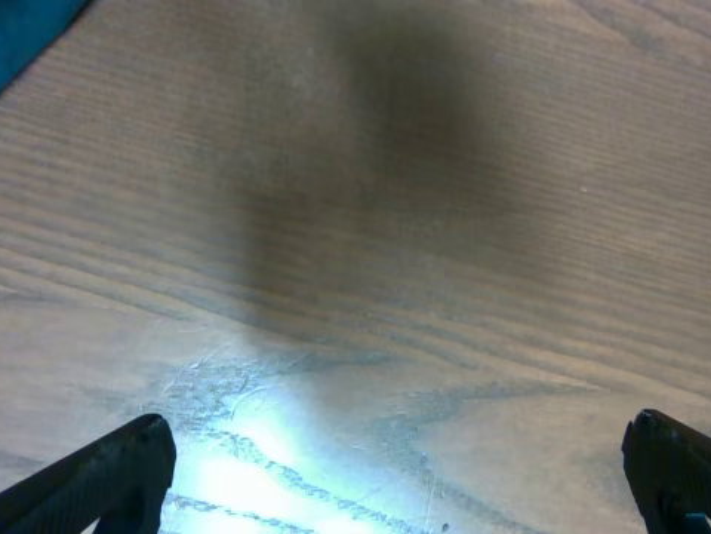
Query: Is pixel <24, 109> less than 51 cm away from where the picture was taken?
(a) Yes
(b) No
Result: (a) Yes
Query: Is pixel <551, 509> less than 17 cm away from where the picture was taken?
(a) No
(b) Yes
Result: (a) No
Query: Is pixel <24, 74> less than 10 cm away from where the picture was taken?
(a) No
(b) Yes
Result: (a) No
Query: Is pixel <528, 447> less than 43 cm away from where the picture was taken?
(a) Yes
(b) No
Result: (a) Yes
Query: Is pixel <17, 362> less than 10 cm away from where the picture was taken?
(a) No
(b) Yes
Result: (a) No
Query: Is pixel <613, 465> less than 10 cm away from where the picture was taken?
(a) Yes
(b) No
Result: (b) No
